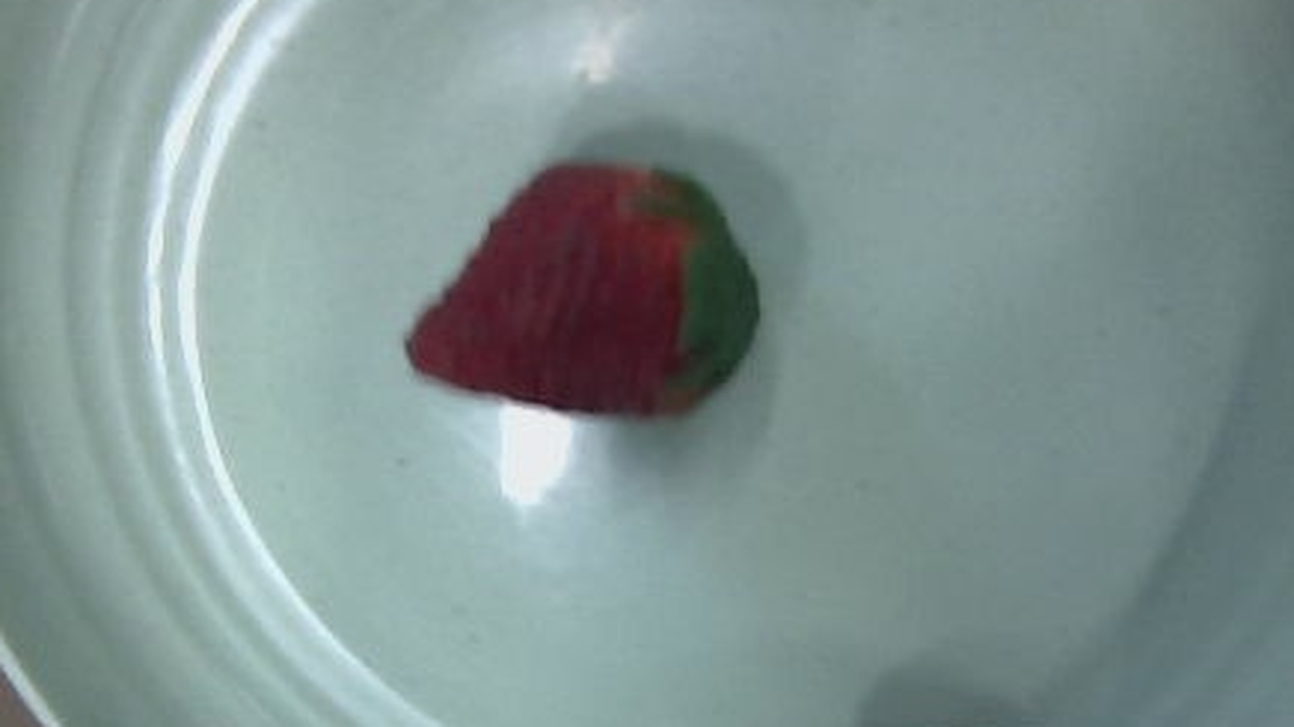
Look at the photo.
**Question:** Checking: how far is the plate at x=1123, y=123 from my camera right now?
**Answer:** approx. 0.151 meters

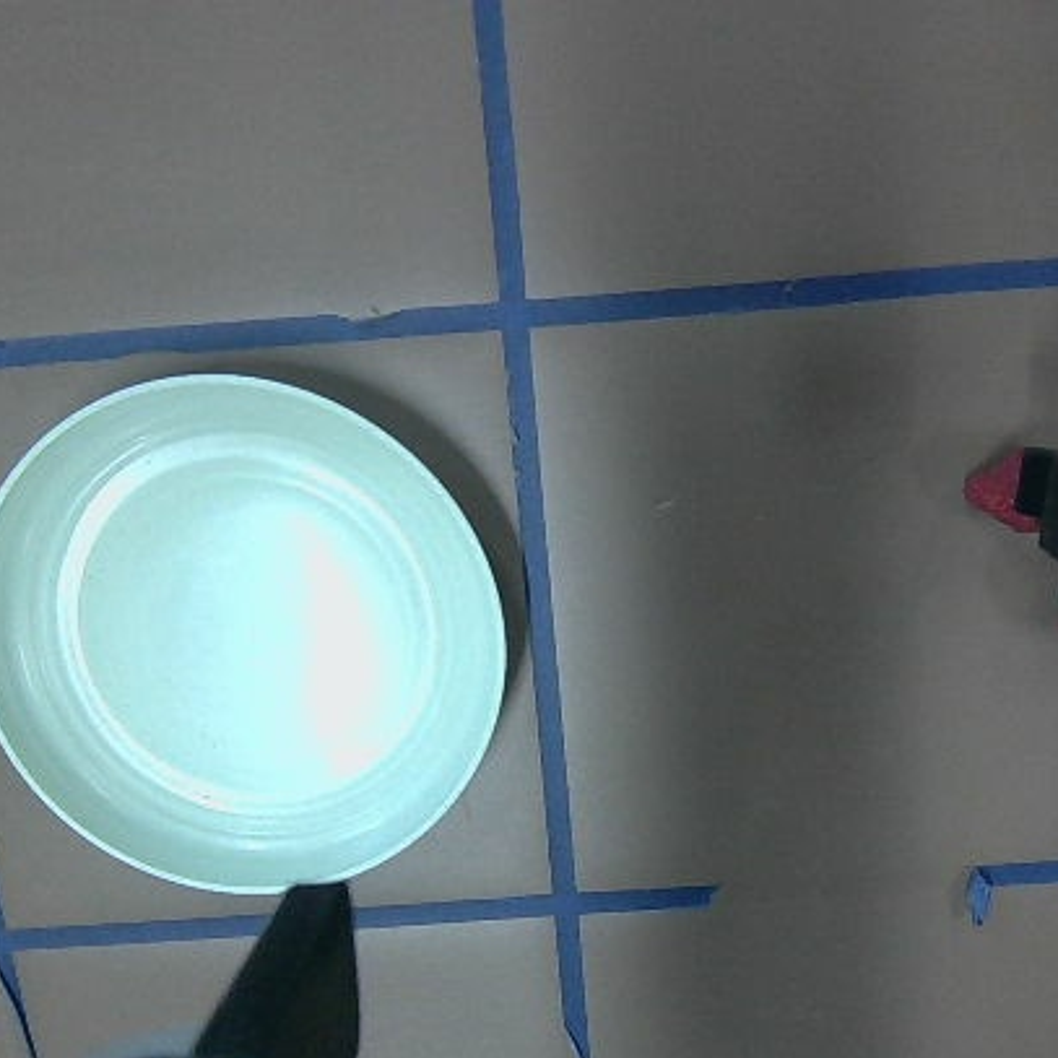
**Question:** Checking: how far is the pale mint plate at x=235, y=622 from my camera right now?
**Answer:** approx. 0.462 meters

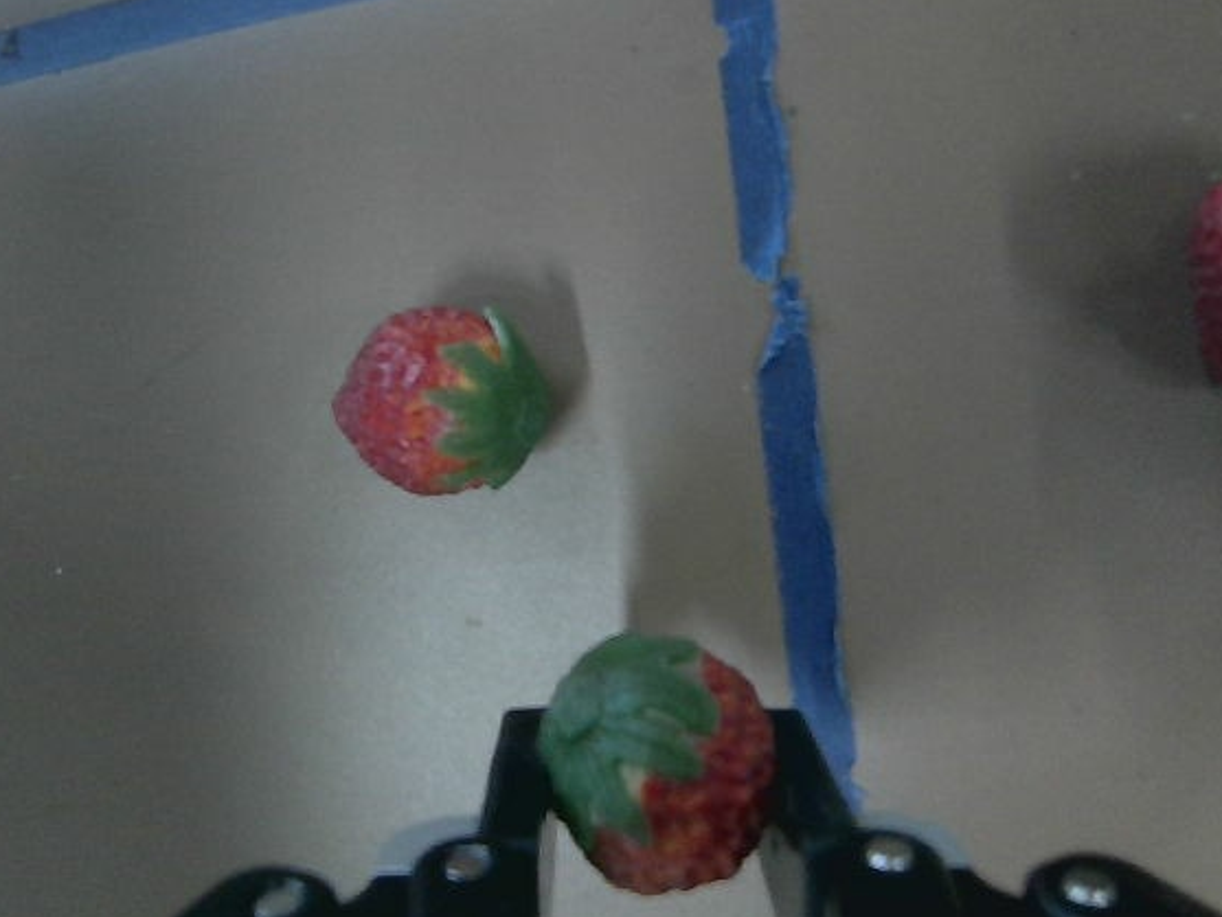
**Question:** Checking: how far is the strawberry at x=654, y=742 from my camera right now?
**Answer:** approx. 0.127 meters

